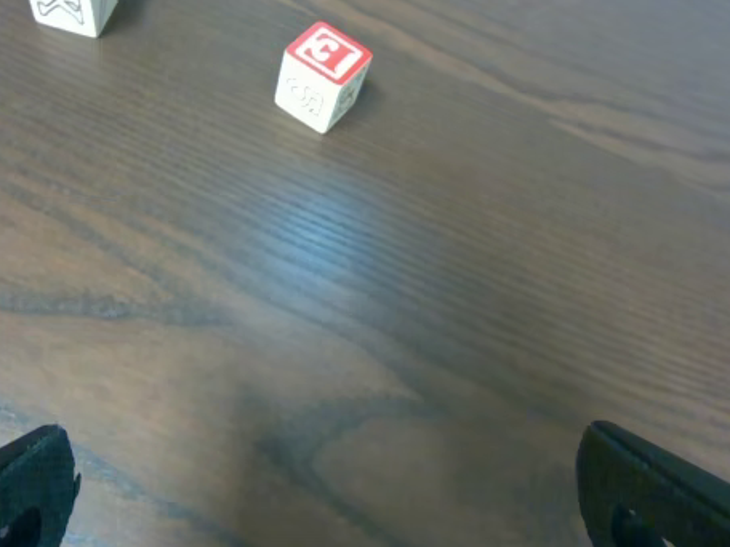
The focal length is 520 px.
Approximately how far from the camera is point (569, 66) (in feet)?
1.051

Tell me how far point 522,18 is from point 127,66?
23.8 cm

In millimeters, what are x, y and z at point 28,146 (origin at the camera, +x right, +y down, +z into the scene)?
(-135, -51, 195)

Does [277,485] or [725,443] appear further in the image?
[725,443]

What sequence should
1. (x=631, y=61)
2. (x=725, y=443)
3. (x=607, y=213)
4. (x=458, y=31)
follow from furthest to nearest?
(x=631, y=61)
(x=458, y=31)
(x=607, y=213)
(x=725, y=443)

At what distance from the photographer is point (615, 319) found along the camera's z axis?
244 millimetres

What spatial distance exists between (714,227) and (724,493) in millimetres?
266

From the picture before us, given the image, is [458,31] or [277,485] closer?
[277,485]

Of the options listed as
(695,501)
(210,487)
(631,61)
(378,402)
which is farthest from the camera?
(631,61)

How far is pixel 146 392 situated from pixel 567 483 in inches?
6.23

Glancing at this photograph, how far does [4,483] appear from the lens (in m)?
0.074

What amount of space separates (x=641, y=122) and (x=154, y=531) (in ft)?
1.060

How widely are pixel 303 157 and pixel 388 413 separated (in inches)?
4.60

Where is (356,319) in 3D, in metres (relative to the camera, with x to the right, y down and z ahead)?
(-0.004, 0.018, 0.205)

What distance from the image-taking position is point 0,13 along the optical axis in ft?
0.717

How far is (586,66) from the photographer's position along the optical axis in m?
0.325

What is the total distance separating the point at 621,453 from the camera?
83 mm

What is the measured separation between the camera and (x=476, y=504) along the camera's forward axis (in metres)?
0.188

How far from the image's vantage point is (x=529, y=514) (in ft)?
0.631

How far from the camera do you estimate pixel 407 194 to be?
0.790ft

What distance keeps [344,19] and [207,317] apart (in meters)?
0.188

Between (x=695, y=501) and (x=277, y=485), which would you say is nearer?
(x=695, y=501)

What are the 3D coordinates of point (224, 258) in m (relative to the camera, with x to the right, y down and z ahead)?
(-0.055, -0.006, 0.200)
